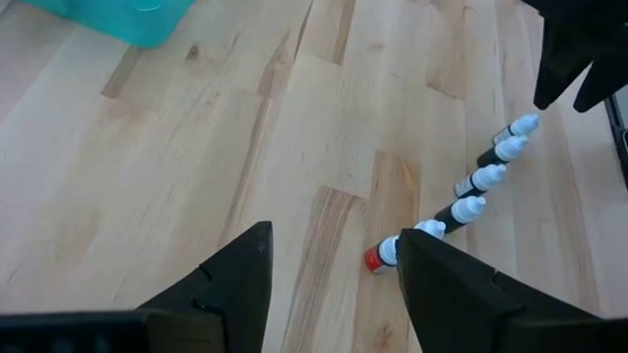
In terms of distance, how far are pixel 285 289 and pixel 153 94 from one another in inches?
6.95

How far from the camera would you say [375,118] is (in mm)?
328

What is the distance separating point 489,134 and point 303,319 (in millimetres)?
254

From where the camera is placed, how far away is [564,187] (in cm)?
35.6

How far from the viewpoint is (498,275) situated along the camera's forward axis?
0.08 meters

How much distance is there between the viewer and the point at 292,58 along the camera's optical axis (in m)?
0.33

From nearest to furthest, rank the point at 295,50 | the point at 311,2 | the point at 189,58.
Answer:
the point at 189,58
the point at 295,50
the point at 311,2

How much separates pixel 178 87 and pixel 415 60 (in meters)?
0.23

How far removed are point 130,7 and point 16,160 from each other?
0.421 ft

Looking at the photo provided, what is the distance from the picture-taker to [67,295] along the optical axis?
0.676 ft

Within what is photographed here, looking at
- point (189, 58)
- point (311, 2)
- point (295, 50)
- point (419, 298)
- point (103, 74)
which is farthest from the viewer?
point (311, 2)

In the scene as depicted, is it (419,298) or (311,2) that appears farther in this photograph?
(311,2)

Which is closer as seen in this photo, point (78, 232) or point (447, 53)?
point (78, 232)

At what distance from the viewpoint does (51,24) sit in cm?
27.9

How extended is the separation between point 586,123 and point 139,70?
458mm

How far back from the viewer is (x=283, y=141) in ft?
0.95

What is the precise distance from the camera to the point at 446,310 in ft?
0.26

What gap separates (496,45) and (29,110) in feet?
1.51

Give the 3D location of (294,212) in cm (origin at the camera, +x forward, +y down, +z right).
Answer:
(26.8, 2.6, -1.4)

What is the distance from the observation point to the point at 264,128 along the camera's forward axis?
291mm

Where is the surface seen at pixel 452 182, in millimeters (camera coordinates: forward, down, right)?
(320, 5, 120)

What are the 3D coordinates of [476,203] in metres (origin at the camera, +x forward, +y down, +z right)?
(0.263, 0.019, 0.116)

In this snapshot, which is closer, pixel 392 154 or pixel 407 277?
pixel 407 277
